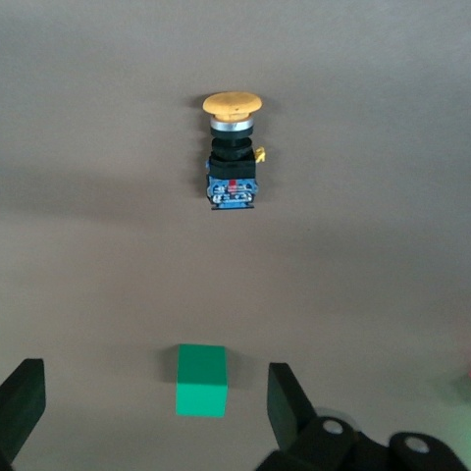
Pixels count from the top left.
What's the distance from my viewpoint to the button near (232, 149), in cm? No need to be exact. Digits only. 26
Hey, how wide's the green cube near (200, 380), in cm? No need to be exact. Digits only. 5
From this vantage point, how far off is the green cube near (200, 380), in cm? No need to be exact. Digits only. 36
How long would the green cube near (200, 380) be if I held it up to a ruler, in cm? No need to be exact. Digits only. 7
